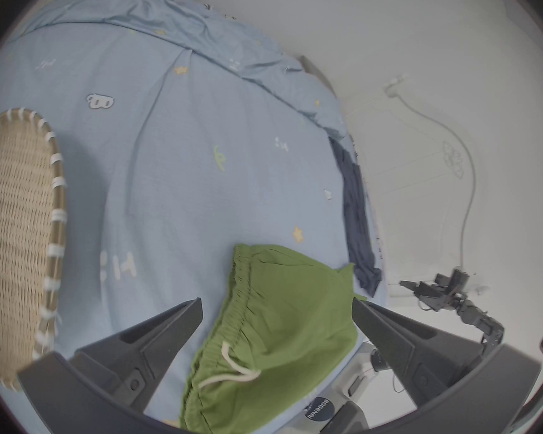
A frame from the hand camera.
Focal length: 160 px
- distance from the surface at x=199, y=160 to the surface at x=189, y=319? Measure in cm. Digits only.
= 24.0
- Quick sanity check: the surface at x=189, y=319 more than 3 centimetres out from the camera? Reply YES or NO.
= YES
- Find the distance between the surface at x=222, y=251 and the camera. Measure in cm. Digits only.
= 23.7
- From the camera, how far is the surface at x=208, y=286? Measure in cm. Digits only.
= 20.9
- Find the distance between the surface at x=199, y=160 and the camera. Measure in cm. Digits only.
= 24.8
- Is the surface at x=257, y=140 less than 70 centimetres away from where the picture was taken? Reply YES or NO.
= YES
